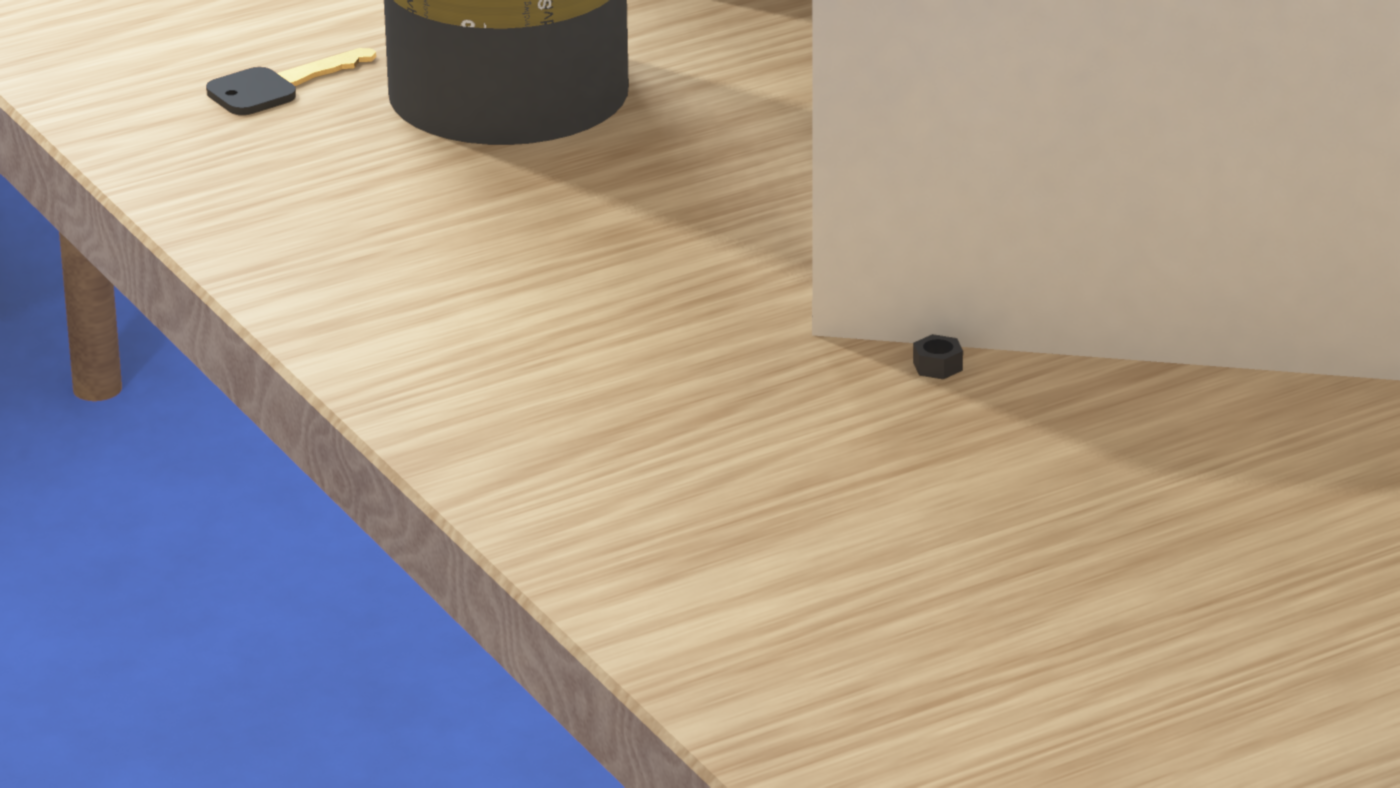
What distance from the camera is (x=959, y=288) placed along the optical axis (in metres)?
1.36

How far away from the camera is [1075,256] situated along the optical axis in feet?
4.44

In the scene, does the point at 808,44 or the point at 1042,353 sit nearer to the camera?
the point at 1042,353

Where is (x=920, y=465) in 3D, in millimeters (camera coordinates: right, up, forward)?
(60, -20, 1317)

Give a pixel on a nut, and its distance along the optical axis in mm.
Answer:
[937,356], 1355 mm

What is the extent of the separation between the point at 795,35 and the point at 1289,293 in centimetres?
25.8

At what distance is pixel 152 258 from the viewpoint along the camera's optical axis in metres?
1.43

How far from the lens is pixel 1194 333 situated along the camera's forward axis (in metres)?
1.36

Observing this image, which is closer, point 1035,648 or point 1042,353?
point 1035,648

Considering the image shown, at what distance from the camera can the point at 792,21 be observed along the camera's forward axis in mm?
1559

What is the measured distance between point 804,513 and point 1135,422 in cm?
10.4

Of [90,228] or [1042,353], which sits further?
[90,228]

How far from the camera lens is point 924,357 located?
1.36 metres

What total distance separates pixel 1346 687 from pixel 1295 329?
16.1 cm

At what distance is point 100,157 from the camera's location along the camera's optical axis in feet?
4.86

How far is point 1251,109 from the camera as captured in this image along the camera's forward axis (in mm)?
1321

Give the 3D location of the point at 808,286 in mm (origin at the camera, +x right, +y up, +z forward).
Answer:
(32, 31, 1406)

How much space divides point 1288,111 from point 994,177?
0.09 meters
